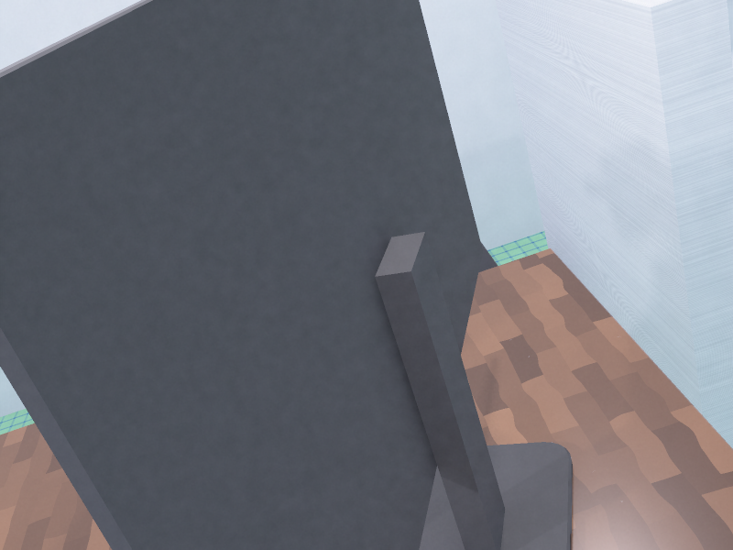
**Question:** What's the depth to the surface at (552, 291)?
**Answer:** Approximately 97.7 centimeters.

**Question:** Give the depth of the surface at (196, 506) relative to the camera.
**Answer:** The camera is 30.3 centimeters from the surface at (196, 506).

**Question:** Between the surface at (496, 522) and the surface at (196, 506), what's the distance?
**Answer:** About 39.8 centimeters.

